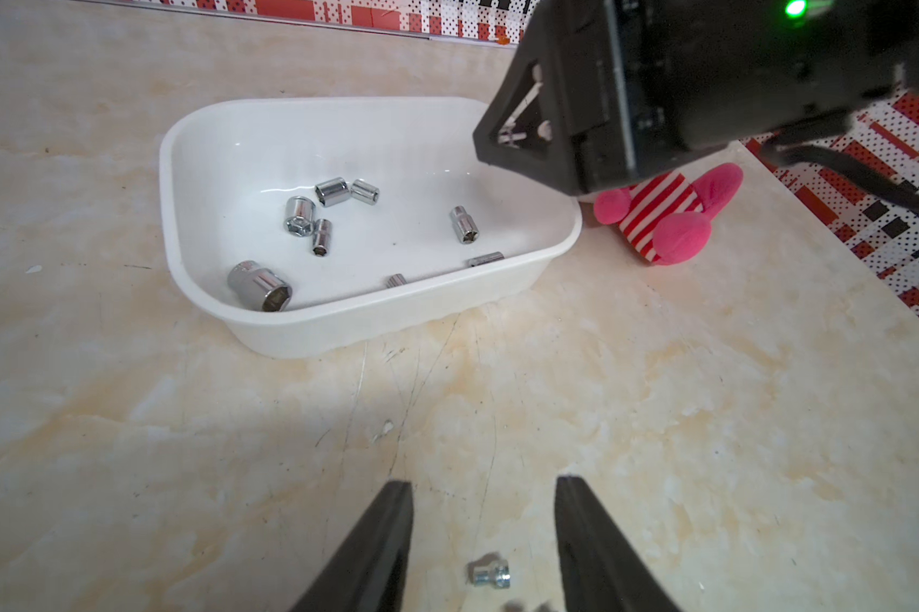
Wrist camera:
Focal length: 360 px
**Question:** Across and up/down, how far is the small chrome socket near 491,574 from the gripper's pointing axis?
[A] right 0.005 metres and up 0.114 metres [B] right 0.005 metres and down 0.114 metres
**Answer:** [B]

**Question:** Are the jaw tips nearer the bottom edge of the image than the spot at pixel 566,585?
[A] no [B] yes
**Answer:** [A]

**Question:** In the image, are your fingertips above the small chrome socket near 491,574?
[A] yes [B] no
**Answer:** [A]

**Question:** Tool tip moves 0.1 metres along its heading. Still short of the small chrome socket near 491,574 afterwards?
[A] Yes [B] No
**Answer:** [B]

